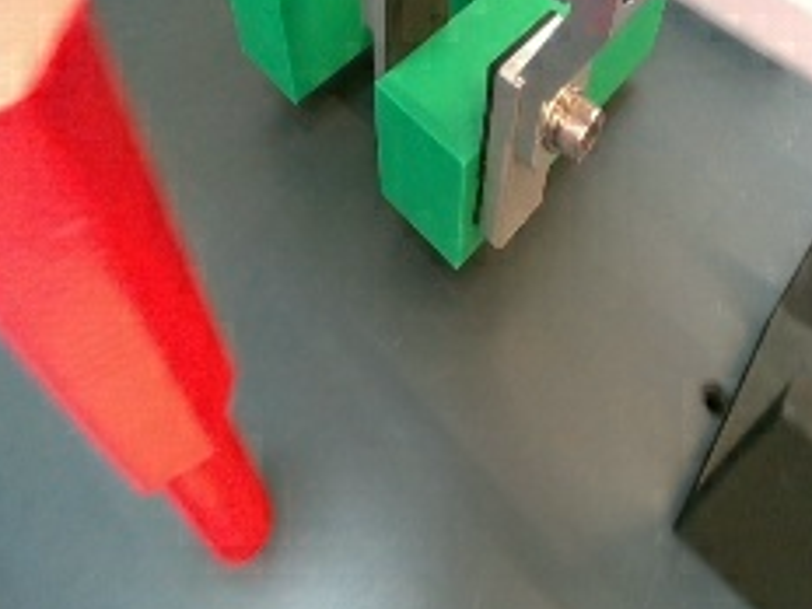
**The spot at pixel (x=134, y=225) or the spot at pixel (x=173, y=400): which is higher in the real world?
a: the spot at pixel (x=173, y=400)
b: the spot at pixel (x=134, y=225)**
b

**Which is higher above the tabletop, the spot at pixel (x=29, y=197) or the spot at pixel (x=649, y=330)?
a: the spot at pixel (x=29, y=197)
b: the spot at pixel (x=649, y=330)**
a

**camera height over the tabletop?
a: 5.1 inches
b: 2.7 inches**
a

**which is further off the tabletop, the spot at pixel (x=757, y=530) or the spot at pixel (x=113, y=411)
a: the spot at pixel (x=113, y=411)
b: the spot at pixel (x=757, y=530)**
a

